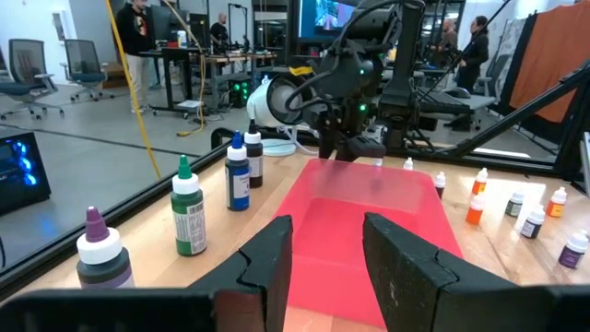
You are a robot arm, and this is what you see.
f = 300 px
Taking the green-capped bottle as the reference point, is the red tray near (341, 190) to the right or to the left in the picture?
Right

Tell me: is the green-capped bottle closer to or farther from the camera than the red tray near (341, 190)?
Closer

